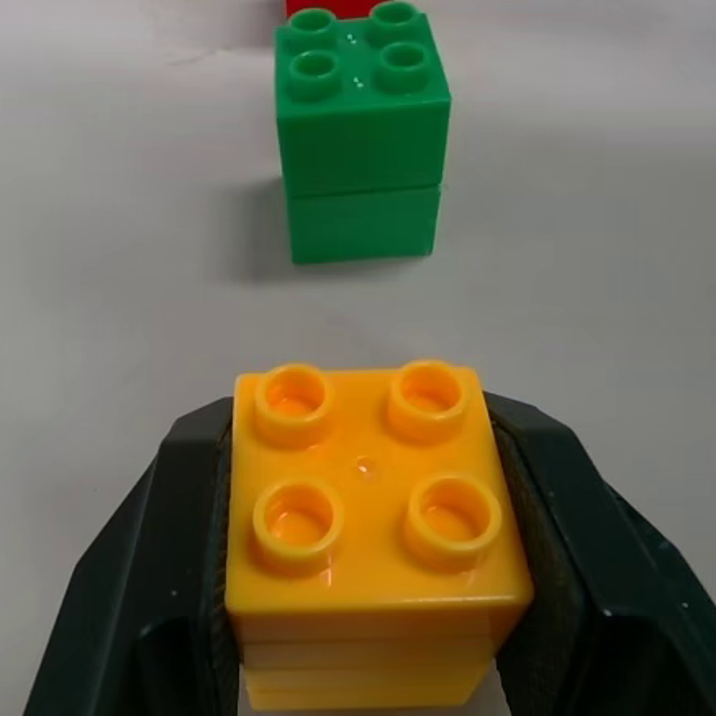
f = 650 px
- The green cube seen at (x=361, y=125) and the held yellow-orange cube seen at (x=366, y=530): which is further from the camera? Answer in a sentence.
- Measured from the camera, the farther of the green cube seen at (x=361, y=125) and the held yellow-orange cube seen at (x=366, y=530) is the green cube.
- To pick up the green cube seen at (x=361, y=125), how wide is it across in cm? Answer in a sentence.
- The breadth of the green cube seen at (x=361, y=125) is about 2.9 cm.
